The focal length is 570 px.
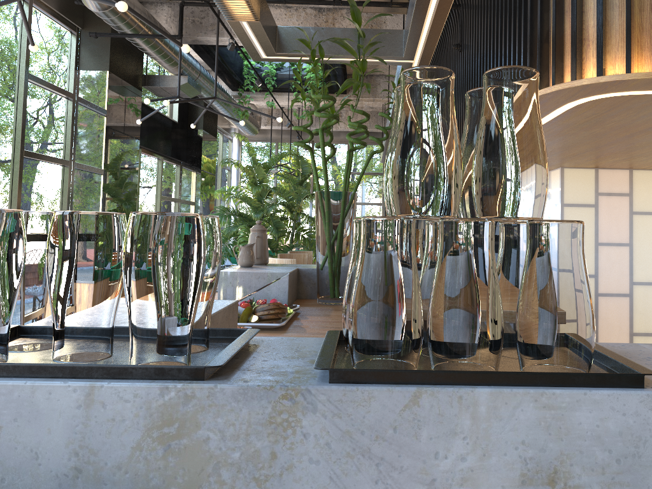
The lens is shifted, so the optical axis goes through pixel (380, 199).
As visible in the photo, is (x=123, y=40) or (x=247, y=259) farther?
(x=123, y=40)

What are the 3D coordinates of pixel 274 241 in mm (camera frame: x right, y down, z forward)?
(-2089, 837, 11167)

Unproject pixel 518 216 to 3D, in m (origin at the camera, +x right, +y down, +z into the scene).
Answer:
(0.18, 0.02, 0.75)

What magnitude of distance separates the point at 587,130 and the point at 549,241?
2.88 metres

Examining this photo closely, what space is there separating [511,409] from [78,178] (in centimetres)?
724

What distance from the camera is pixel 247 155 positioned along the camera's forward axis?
597 inches

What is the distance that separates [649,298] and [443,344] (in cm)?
514

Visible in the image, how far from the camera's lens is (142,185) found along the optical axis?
916 centimetres

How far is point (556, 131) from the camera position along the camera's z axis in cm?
347

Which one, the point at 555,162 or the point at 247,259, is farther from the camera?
the point at 555,162

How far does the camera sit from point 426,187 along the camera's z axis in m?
0.75

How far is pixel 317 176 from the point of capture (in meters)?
2.68

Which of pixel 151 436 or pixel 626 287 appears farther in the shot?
pixel 626 287

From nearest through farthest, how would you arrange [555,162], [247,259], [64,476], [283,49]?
[64,476] < [247,259] < [283,49] < [555,162]

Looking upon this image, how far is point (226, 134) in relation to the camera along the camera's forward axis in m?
14.2

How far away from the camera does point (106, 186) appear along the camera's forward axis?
692 cm

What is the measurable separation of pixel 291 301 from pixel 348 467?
1.93m

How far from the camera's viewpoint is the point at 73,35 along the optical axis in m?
6.86

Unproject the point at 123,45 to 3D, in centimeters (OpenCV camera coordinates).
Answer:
(-332, -199, 731)

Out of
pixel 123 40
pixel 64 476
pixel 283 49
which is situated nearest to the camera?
pixel 64 476

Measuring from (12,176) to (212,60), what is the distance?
3.93 meters

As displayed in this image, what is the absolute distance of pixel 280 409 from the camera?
0.68 metres

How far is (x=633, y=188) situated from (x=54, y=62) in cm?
641
